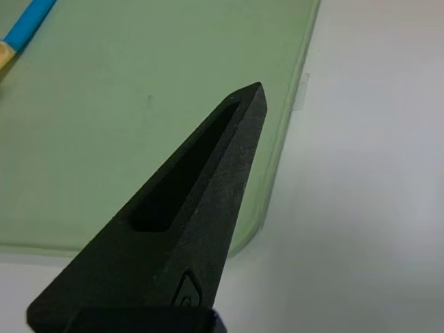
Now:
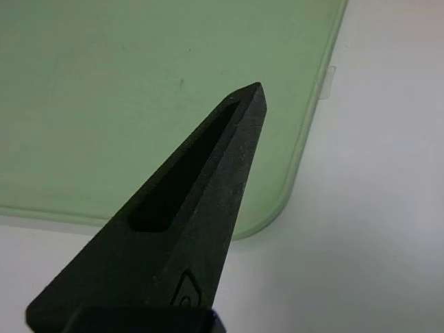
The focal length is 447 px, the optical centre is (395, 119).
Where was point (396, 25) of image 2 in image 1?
[370, 29]
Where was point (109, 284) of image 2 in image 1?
on the gripper
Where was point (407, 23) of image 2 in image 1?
[381, 26]
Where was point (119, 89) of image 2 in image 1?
[84, 107]
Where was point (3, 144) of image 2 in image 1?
out of view
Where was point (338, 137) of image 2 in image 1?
[314, 150]
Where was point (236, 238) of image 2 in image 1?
hidden
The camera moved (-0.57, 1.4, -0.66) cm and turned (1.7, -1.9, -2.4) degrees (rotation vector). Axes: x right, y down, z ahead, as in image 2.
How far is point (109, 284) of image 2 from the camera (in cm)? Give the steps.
Same point in image 1: it moves with the camera, so can't triangulate
Depth by eye ~ 6.7 cm
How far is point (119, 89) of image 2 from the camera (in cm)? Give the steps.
Same point in image 1: (84, 107)
Lens distortion: small
With the camera's turn undone = (84, 107) rotated by (-1.7, 1.9, 2.4) degrees = (106, 108)
Shift in y = 108 - 89 = 19 px
Pixels from centre = 108 - 119 = -11 px
Depth = (focal length * move down - pixels from centre * move ahead) / shift = (447 * 1.4 - (-11) * (-0.66)) / 19 = (625.8 - 7.26) / 19 = 618.54 / 19 = 32.6 cm
